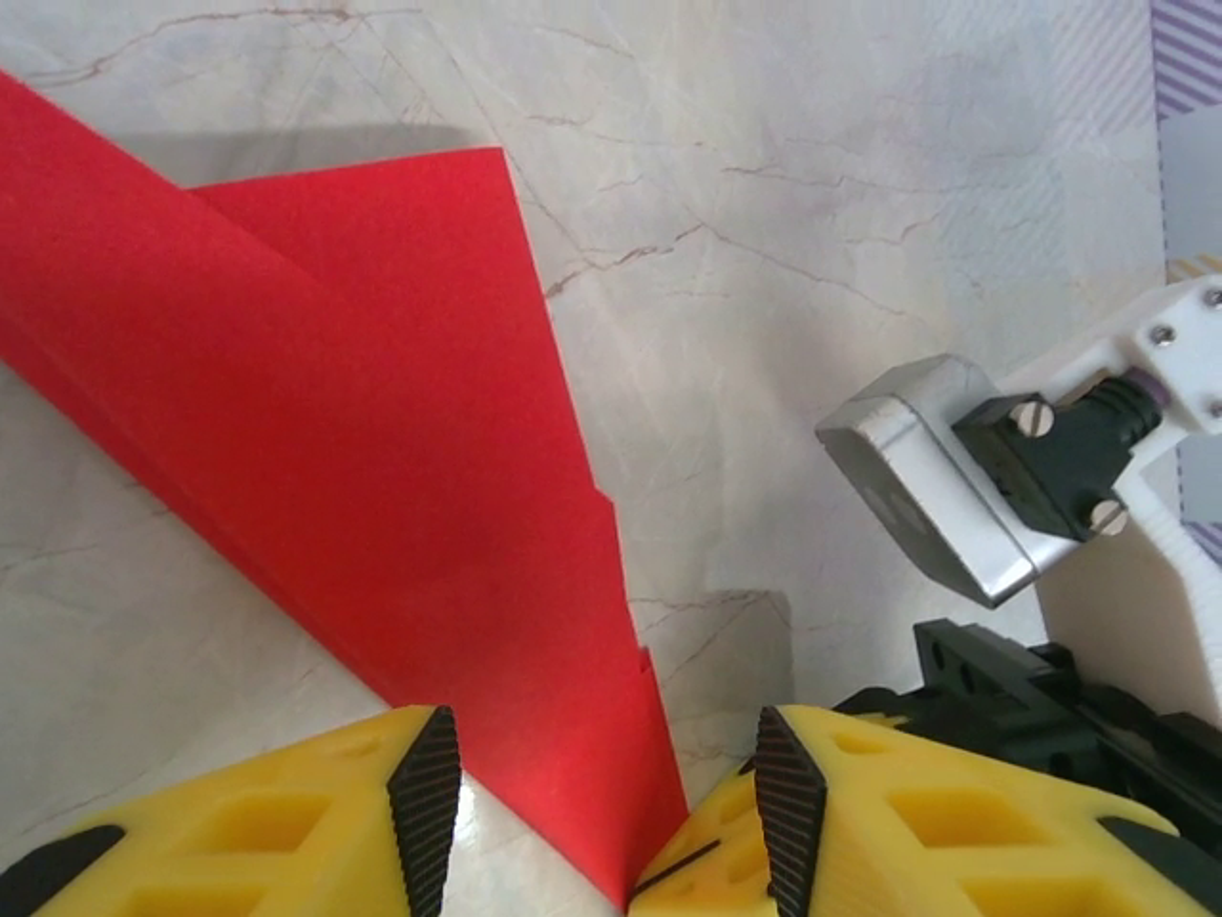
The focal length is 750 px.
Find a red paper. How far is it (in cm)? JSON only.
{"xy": [312, 354], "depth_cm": 10.6}
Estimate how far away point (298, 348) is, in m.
0.104
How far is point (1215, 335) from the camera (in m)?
0.109
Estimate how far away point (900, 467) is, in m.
0.127
